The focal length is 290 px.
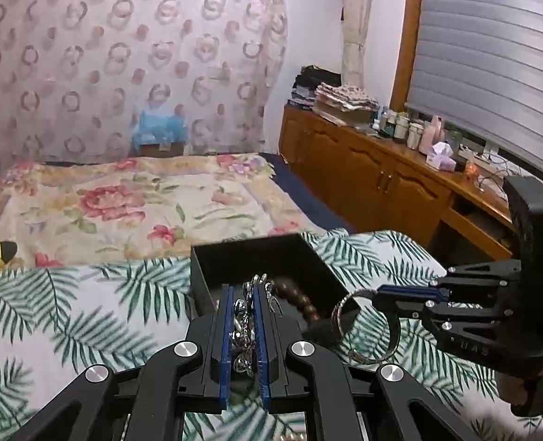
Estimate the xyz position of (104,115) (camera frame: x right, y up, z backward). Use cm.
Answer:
(-112.5, 72.4, -163.0)

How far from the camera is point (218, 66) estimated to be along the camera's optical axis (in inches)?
72.15

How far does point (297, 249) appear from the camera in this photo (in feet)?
1.10

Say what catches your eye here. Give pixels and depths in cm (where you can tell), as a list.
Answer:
- silver chain necklace (244, 338)
- open black box (244, 263): 31.9 cm
- palm-leaf bedspread (67, 315): 22.9 cm

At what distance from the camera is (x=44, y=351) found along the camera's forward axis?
186 mm

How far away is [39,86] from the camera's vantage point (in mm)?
1274

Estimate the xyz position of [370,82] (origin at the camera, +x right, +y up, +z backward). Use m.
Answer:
(0.776, 1.045, -1.927)

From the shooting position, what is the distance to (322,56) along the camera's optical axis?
2108mm

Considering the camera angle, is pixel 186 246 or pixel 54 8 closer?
pixel 186 246

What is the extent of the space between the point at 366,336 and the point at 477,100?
1724mm

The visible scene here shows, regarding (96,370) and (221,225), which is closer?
(96,370)

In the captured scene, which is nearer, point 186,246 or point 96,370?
point 96,370

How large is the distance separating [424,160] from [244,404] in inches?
59.24

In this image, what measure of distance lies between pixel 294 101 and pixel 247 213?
1487 mm

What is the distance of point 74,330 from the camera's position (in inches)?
8.55

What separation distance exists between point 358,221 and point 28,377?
5.624ft

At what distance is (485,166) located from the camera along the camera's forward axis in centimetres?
126.9

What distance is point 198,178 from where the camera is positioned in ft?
4.06
